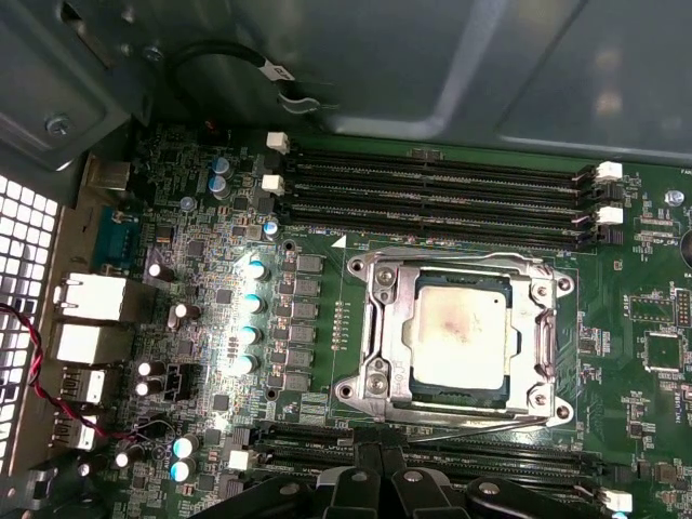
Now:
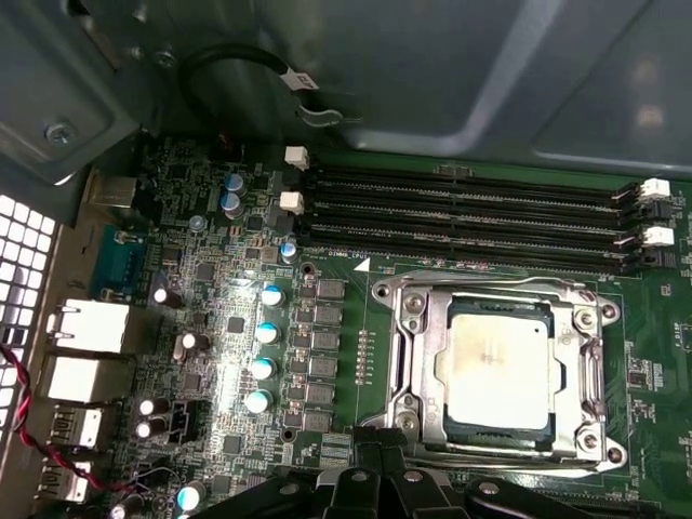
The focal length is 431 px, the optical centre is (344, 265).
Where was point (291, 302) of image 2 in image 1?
[274, 275]
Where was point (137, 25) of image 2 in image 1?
[126, 25]
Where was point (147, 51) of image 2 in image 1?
[136, 47]
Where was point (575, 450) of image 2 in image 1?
[527, 407]
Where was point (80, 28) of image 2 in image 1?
[73, 33]
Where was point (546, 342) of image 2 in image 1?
[504, 311]
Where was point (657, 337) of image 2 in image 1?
[608, 308]
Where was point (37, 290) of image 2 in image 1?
[44, 265]
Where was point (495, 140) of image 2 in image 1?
[462, 125]
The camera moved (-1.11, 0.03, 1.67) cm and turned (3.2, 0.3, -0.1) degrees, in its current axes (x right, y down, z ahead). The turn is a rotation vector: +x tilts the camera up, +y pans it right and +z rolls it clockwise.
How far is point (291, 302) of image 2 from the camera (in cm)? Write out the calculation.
In image 1: (274, 275)
Lens distortion: small
With the camera's turn undone = (274, 275) rotated by (-3.2, -0.3, 0.1) degrees = (271, 299)
Parallax in x = 271 - 291 = -20 px
Pixels from centre = 271 - 344 = -73 px
Depth = (focal length * move right - pixels from centre * move ahead) / parallax = (431 * (-1.11) - (-73) * 1.67) / (-20) = (-478.41 - (-121.91)) / (-20) = -356.5 / (-20) = 17.8 cm
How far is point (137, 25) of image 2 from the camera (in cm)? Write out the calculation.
In image 1: (126, 25)
Lens distortion: small
With the camera's turn undone = (126, 25) rotated by (-3.2, -0.3, 0.1) degrees = (130, 55)
Parallax in y = 55 - 25 = 30 px
Pixels from centre = 55 - 265 = -210 px
Depth = (focal length * move down - pixels from centre * move ahead) / parallax = (431 * 0.03 - (-210) * 1.67) / 30 = (12.93 - (-350.7)) / 30 = 363.63 / 30 = 12.1 cm
